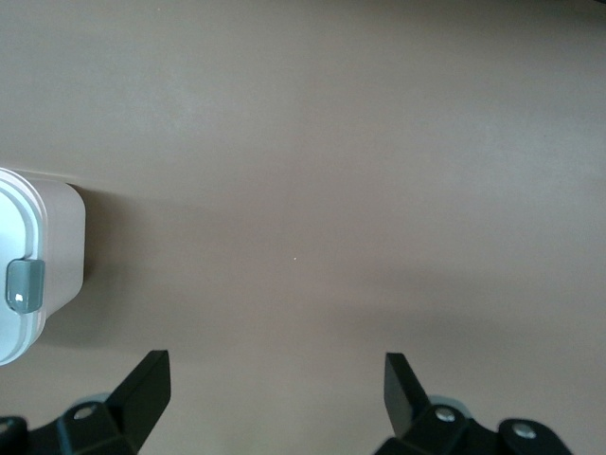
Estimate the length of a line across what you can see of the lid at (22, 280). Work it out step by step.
Real span ≈ 21.8 cm
Endpoints: (22, 179), (22, 353)
Span in the image = 353 − 179 = 174 px
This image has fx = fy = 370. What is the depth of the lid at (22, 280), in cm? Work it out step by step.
Distance = focal length × real span ÷ span in the image = 370 × 21.8 ÷ 174 = 46.4 cm
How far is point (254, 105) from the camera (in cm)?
55.4
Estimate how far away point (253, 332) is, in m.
0.612
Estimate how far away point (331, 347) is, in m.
0.618
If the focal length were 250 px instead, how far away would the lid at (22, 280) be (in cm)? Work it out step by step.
Distance = focal length × real span ÷ span in the image = 250 × 21.8 ÷ 174 = 31.3 cm
